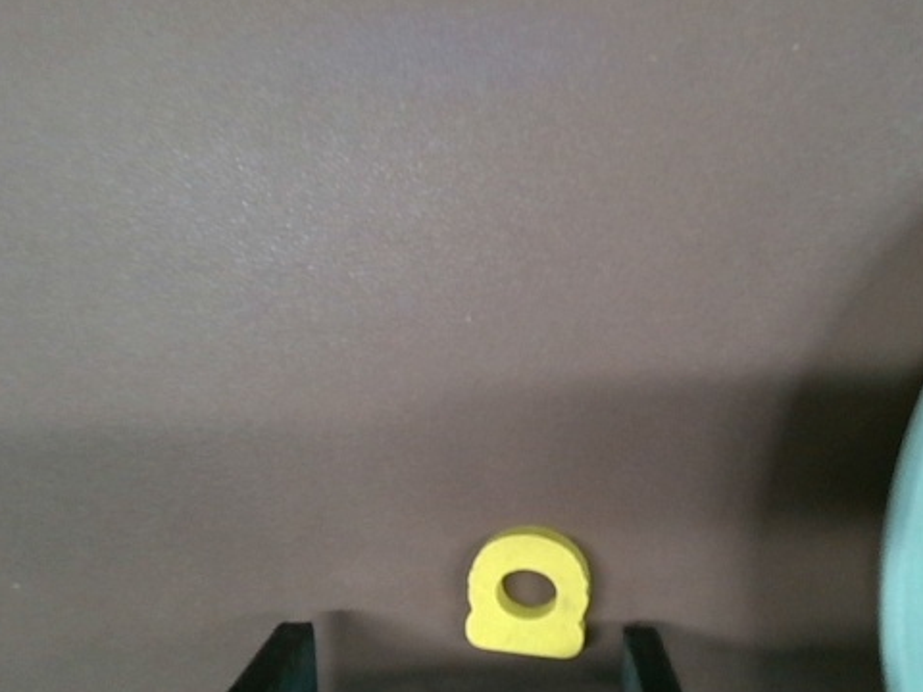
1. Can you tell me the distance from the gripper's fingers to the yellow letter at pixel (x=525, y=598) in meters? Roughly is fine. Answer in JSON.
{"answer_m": 0.02}
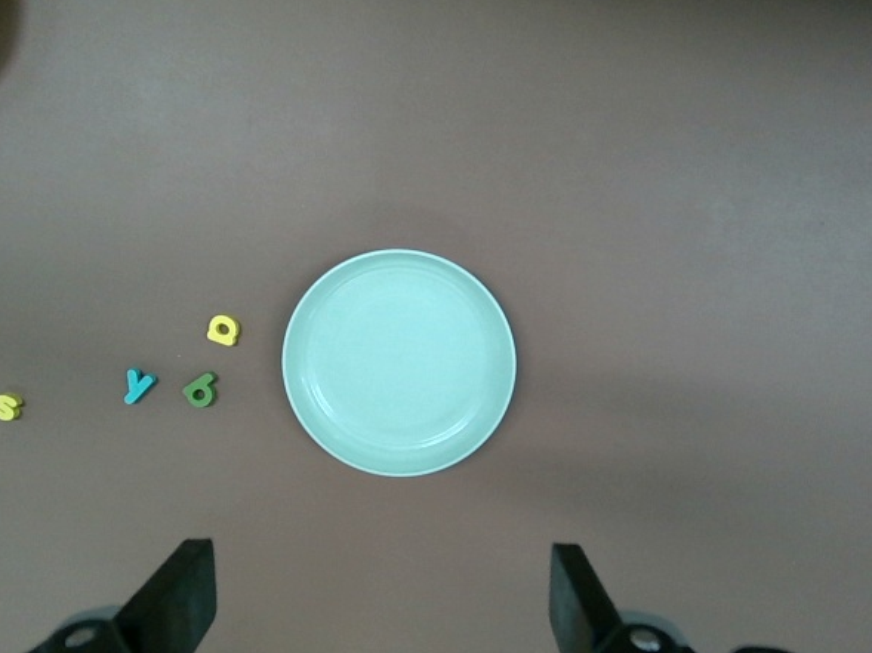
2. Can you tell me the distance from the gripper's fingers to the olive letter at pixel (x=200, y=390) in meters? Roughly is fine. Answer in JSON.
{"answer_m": 0.40}
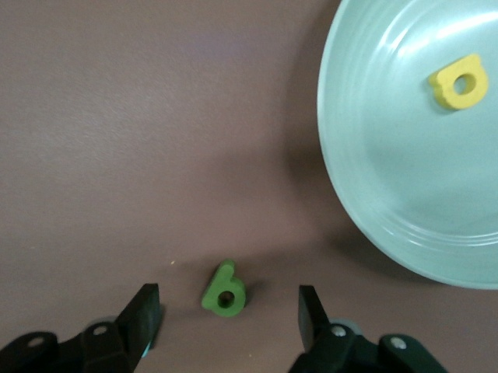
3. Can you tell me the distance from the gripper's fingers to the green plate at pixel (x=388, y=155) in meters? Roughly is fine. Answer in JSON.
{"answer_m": 0.12}
